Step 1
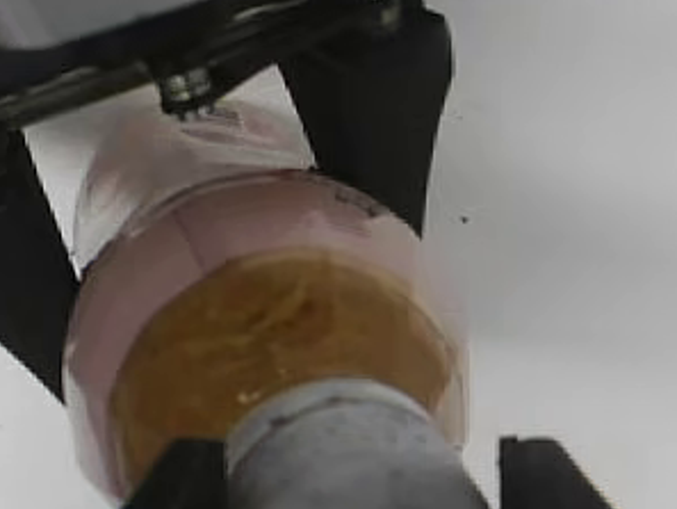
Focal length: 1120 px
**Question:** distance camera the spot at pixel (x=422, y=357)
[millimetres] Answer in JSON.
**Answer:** {"estimate_mm": 144}

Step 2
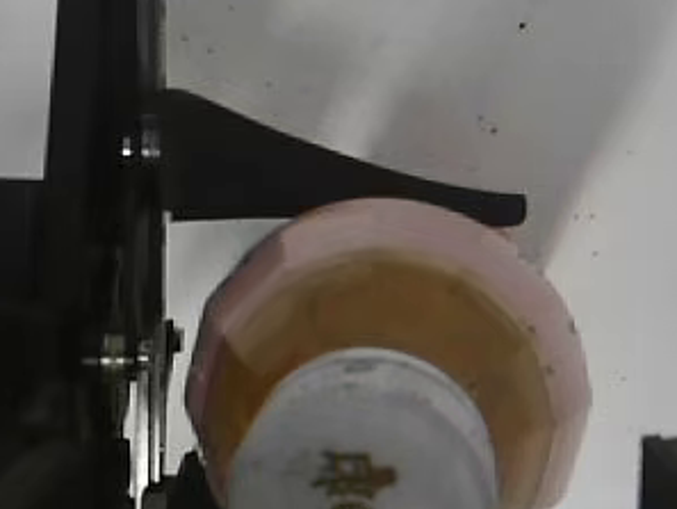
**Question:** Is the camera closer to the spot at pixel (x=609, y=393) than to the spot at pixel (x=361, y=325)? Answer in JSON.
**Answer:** {"estimate": false}

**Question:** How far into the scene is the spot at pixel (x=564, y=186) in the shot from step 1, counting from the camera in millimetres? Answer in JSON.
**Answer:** {"estimate_mm": 335}

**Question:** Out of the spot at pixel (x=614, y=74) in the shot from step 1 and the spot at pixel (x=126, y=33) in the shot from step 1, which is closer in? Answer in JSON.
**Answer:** {"estimate": "spot at pixel (x=126, y=33) in the shot from step 1"}

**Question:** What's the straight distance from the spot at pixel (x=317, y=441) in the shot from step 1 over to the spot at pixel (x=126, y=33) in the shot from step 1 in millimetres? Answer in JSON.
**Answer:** {"estimate_mm": 75}

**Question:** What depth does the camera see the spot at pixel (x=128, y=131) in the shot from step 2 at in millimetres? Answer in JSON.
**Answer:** {"estimate_mm": 204}

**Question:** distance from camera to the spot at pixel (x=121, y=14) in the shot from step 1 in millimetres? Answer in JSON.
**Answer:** {"estimate_mm": 105}

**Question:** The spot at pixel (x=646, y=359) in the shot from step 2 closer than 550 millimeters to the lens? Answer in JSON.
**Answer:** {"estimate": true}

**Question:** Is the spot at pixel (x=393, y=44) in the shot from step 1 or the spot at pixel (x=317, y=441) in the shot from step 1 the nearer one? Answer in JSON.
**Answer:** {"estimate": "spot at pixel (x=317, y=441) in the shot from step 1"}

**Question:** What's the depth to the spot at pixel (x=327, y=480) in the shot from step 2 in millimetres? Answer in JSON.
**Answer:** {"estimate_mm": 109}

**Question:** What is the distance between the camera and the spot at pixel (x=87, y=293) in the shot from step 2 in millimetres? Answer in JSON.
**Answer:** {"estimate_mm": 188}

